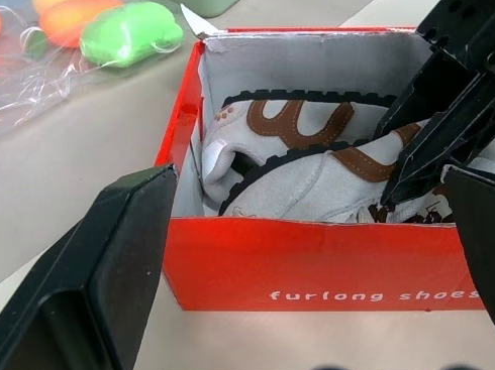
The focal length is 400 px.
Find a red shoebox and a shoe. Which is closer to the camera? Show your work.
Red shoebox: pixel (219, 281), depth ≈ 18.2 cm
Shoe: pixel (264, 123), depth ≈ 22.7 cm
Comparison: 18.2 < 22.7
Closer to the camera: red shoebox
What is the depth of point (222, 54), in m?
0.25
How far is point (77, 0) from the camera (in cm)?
42.0
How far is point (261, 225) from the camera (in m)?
0.14
